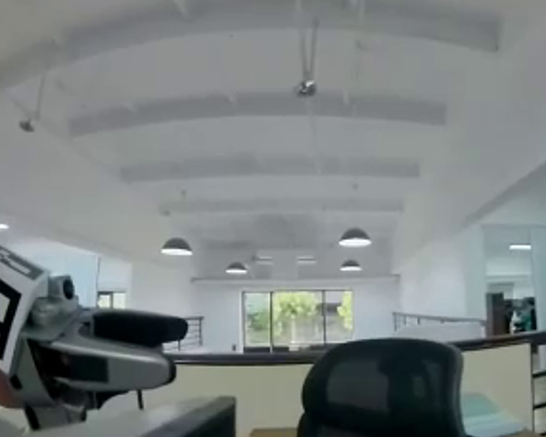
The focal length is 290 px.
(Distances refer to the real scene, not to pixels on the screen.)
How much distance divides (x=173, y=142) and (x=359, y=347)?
5.10m

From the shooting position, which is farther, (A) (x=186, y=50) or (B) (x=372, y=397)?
(A) (x=186, y=50)

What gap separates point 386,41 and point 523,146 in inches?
66.04

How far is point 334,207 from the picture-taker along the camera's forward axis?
5.99 metres

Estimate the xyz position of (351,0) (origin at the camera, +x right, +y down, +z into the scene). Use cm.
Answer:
(48.1, -185.8, 218.8)

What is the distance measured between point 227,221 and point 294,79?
15.377ft

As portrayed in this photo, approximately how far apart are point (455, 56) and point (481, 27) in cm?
43.7

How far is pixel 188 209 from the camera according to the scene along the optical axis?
693.2 cm

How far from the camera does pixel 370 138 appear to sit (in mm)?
4200

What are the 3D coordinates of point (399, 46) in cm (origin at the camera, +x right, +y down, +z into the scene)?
(108.5, -176.0, 254.1)

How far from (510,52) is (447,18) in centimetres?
65.4

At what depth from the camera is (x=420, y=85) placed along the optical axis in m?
2.98

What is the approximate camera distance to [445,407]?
25.2cm

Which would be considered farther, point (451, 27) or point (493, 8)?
point (451, 27)

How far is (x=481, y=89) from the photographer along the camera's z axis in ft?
7.90

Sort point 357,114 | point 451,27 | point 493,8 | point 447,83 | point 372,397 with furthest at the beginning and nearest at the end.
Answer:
point 357,114, point 447,83, point 451,27, point 493,8, point 372,397

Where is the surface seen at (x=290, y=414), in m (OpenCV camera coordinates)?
(0.009, 0.756, 1.023)

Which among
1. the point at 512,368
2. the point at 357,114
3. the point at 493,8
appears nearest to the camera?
the point at 512,368

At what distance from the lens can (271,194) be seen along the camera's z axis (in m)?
6.28

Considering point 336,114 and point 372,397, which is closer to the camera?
point 372,397

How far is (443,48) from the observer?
236.2 cm

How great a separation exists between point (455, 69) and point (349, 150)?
2.21 meters

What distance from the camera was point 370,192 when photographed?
5701 millimetres
